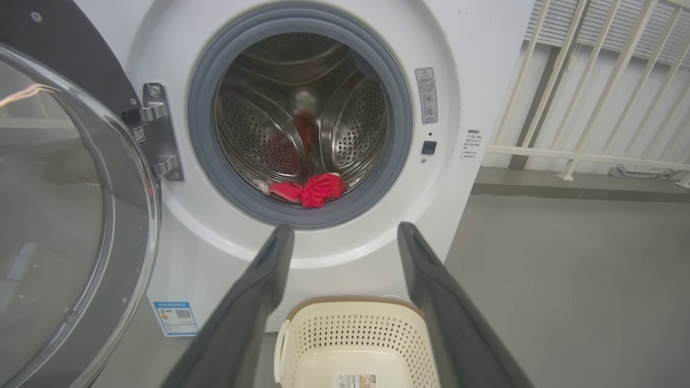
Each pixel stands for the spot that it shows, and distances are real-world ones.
**Question:** Tell me how far it is between the point at column 492, row 307 and the point at column 498, row 22. Round it. Reply in plain English.
**Answer:** 29 inches or so.

**Question:** Depth estimate for the point at column 498, row 22, please. Round it. Reply in plain English.
**Answer:** That's 14 inches.

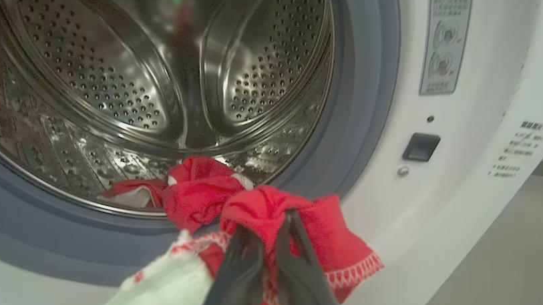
**Question:** Tell me how far it is between the point at column 528, row 230 and the point at column 190, row 211. Round it. Reply in plain English.
**Answer:** 48 inches or so.

**Question:** Depth estimate for the point at column 190, row 211, please. Round it. Reply in plain English.
**Answer:** That's 11 inches.

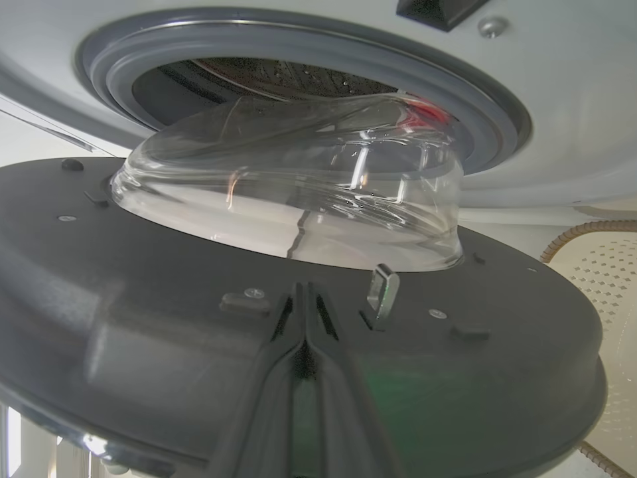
**Question:** Tell me how far it is between the point at column 286, row 27 and the point at column 73, row 112. Round it. Reply in plain English.
**Answer:** 9 inches or so.

**Question:** Depth estimate for the point at column 73, row 112, please. Round it. Reply in plain English.
**Answer:** That's 10 inches.

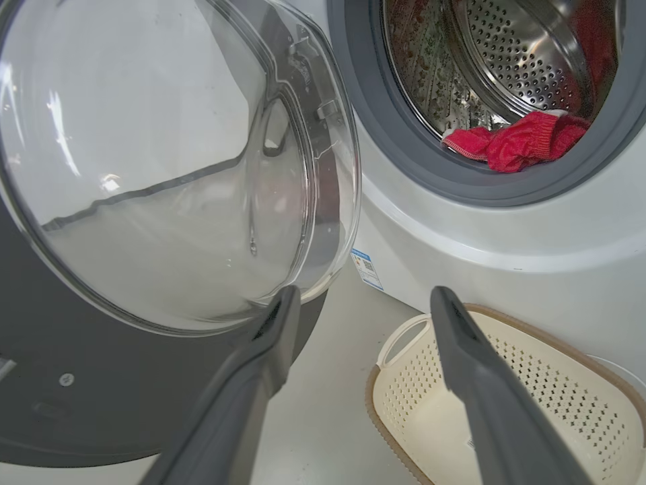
**Question:** Tell me how far it is between the point at column 581, row 370 and the point at column 589, row 439. Round it. Reply in plain English.
**Answer:** 5 inches or so.

**Question:** Depth estimate for the point at column 628, row 344, please. Round it. Reply in plain English.
**Answer:** That's 12 inches.

